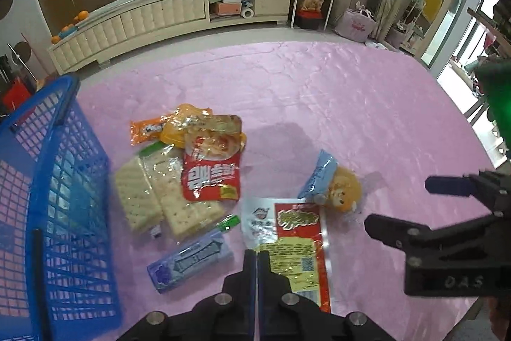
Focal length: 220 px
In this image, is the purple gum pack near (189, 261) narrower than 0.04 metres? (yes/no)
Yes
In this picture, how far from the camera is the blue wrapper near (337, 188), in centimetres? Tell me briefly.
The blue wrapper near (337, 188) sits 18.8 centimetres from the camera.
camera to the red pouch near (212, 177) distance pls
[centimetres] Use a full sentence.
The estimated depth of the red pouch near (212, 177) from the camera is 18.9 centimetres.
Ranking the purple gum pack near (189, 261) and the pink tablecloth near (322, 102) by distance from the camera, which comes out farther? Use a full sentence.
Of the pair the purple gum pack near (189, 261) and the pink tablecloth near (322, 102), the one farther out is the pink tablecloth.
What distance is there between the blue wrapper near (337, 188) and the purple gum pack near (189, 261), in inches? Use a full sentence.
distance from the blue wrapper near (337, 188) to the purple gum pack near (189, 261) is roughly 5.6 inches
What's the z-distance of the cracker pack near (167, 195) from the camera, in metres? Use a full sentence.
The cracker pack near (167, 195) has a depth from the camera of 0.178 metres.
